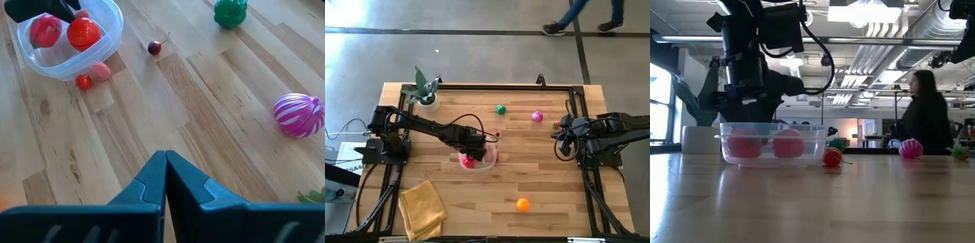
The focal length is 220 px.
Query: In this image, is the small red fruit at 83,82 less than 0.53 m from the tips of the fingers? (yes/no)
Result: yes
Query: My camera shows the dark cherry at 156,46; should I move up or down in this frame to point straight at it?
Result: up
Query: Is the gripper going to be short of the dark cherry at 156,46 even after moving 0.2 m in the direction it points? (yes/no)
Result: yes
